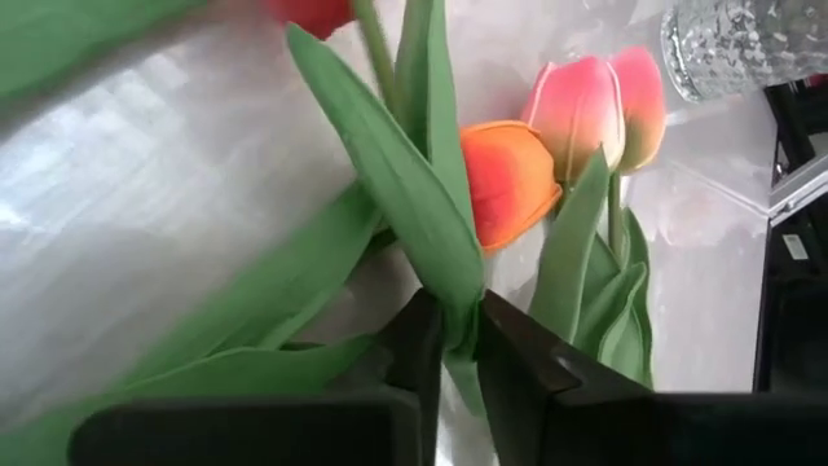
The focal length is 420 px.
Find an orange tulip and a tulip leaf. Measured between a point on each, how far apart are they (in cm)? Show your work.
Orange tulip: at (510, 166), depth ~ 10.8 cm
Tulip leaf: at (256, 312), depth ~ 8.9 cm
Gap in the image plane ~ 6.8 cm
Depth gap = 10.8 - 8.9 = 1.9 cm
Distance = sqrt(gap in the image plane**2 + depth gap**2) = sqrt(6.8**2 + 1.9**2) = 7.1 cm
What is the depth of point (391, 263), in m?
0.115
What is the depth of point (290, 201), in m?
0.100
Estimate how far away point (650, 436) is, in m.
0.038
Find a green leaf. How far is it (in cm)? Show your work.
Position in the image: (567, 245)
Edge pixels: (546, 237), (590, 247)
Size in pixels = sqrt((590 - 546)**2 + (247 - 237)**2) = 45 px
Physical size ~ 1.3 cm
Depth = focal length * physical size / size in pixels = 420 * 1.3 / 45 = 12.1 cm
